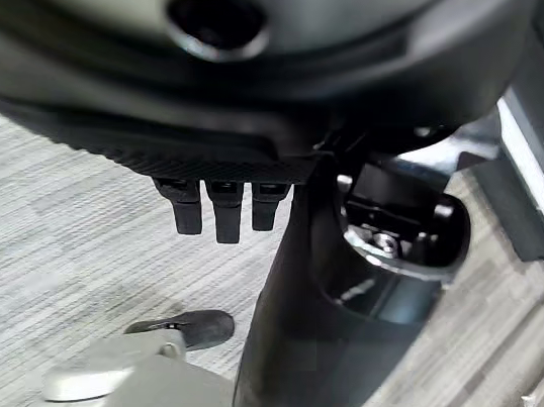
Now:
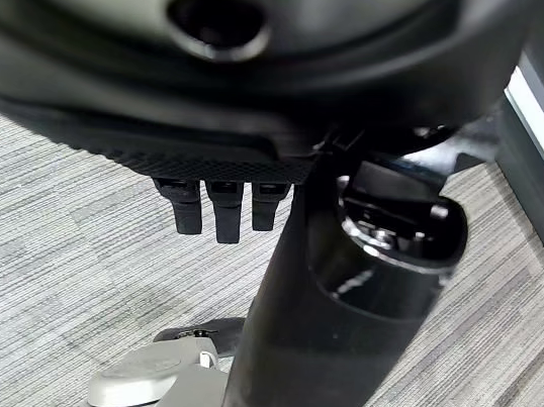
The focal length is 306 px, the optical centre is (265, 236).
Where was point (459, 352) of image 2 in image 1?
[427, 340]
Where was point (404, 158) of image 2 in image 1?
on the gripper
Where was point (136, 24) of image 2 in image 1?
on the gripper
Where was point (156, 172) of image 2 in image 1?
on the gripper
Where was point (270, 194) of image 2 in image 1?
on the gripper
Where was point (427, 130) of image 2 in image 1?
on the gripper
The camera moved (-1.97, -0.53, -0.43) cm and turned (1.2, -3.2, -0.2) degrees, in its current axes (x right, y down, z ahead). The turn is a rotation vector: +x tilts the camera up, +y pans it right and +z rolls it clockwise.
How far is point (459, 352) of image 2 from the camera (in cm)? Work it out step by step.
Match in image 1: (427, 340)
Lens distortion: small
Corrected for the turn = (427, 340) rotated by (-1.2, 3.2, 0.2) degrees = (451, 351)
Disparity in x = 451 − 459 = -8 px, too small to triangulate
Depth ≈ 75.8 cm
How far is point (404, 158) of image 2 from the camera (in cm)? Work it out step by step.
Match in image 1: it moves with the camera, so can't triangulate
Depth ≈ 6.8 cm
